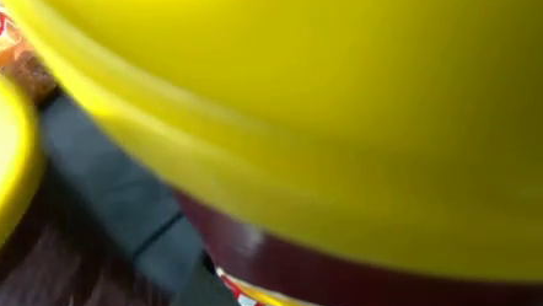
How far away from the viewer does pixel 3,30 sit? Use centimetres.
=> 35.1 cm
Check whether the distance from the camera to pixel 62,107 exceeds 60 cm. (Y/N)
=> N
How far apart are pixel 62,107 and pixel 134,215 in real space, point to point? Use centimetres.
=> 15.3 cm
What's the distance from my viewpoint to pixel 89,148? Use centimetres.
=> 36.1 cm
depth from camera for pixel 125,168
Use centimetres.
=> 34.2 cm
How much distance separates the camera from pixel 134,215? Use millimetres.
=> 313 mm
